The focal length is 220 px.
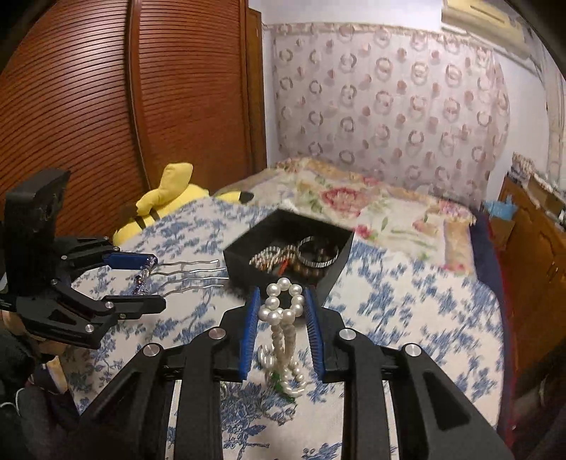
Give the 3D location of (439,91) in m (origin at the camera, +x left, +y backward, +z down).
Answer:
(-1.308, -1.134, -1.227)

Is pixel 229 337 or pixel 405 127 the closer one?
pixel 229 337

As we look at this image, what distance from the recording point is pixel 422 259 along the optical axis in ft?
2.307

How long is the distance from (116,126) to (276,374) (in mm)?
977

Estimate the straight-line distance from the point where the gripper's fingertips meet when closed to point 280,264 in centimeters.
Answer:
17.9

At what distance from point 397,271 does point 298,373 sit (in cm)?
21.3

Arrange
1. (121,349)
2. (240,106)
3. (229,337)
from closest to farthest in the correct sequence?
(229,337) < (121,349) < (240,106)

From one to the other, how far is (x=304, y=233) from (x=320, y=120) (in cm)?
194.6

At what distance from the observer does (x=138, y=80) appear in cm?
55.4

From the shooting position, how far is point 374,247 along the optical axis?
0.346 metres

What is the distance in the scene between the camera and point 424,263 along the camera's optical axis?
307 mm

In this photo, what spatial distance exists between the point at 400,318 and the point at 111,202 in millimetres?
1013

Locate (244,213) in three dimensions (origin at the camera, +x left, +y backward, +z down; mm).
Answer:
(78, -449, -54)

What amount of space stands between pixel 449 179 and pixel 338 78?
4.479ft

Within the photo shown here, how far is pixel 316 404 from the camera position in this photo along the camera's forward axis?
163 millimetres

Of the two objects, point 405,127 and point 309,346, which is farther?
point 405,127

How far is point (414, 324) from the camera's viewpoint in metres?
0.223

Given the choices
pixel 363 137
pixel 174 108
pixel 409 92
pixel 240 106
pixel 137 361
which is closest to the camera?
pixel 137 361

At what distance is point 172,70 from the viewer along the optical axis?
662 millimetres

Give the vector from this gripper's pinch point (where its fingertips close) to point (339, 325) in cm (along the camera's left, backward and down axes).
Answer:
(-2.4, 4.0, 0.2)

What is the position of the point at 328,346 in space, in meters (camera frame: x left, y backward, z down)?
(-0.018, -0.076, 0.042)

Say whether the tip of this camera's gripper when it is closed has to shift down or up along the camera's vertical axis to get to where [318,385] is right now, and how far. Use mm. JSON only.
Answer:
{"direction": "down", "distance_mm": 109}

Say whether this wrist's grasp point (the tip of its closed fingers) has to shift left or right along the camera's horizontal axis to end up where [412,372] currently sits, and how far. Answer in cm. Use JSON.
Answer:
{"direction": "right", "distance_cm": 4.2}

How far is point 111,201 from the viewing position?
69.6cm

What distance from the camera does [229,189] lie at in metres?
1.097

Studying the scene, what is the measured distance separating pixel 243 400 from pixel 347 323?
5.75 inches

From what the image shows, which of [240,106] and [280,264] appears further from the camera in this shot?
[240,106]
